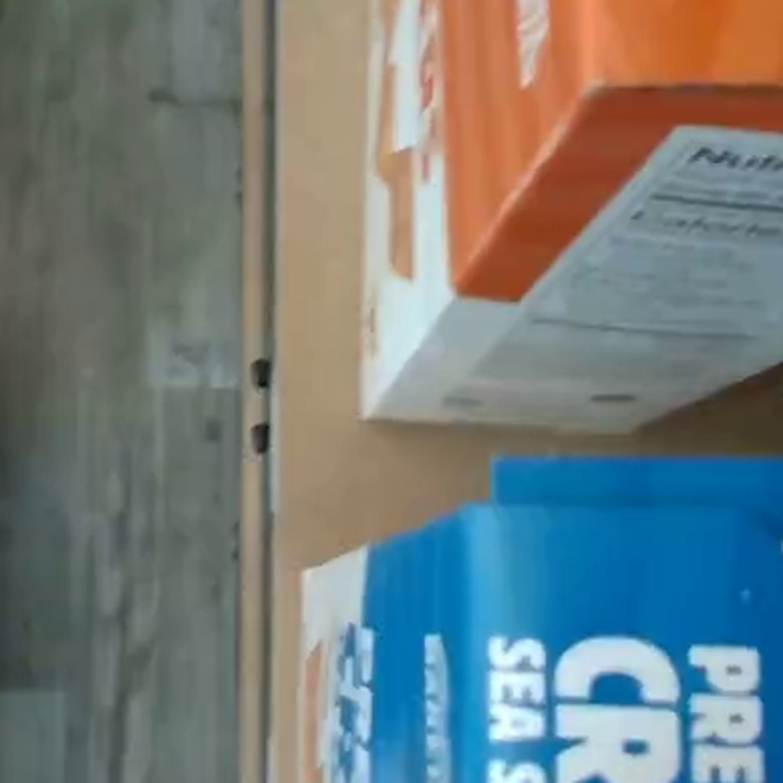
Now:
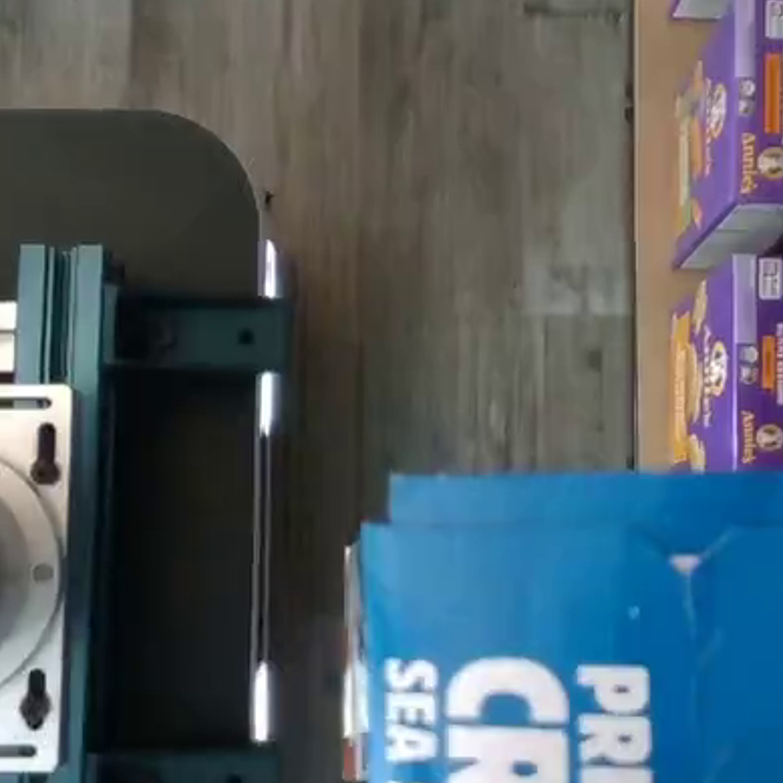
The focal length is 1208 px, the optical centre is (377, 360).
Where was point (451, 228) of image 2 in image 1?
[73, 302]
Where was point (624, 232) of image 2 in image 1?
[243, 308]
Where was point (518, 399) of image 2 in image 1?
[136, 470]
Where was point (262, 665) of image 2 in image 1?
out of view
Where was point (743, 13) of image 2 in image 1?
hidden
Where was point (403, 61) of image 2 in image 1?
[28, 139]
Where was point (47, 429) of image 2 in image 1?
out of view
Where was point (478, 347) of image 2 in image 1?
[97, 419]
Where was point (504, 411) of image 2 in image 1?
[121, 482]
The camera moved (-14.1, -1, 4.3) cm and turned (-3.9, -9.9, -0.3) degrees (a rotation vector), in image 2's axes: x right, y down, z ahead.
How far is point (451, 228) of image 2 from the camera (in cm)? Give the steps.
Match in image 1: (73, 302)
Lens distortion: small
Corrected for the turn = (73, 302) rotated by (3.9, 9.9, 0.3) degrees = (287, 221)
Disparity in x = 287 - 451 = -164 px
Pixels from centre = 287 - 377 = -90 px
Depth = (focal length * move right - pixels from centre * move ahead) / disparity = (1208 * (-14.1) - (-90) * 4.3) / (-164) = (-17032.8 - (-387)) / (-164) = -16645.8 / (-164) = 101.5 cm
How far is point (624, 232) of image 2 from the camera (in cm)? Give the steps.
Match in image 1: (243, 308)
Lens distortion: small
Corrected for the turn = (243, 308) rotated by (3.9, 9.9, 0.3) degrees = (453, 225)
Disparity in x = 453 - 624 = -171 px
Pixels from centre = 453 - 377 = 76 px
Depth = (focal length * move right - pixels from centre * move ahead) / disparity = (1208 * (-14.1) - 76 * 4.3) / (-171) = (-17032.8 - 326.8) / (-171) = -17359.6 / (-171) = 101.5 cm
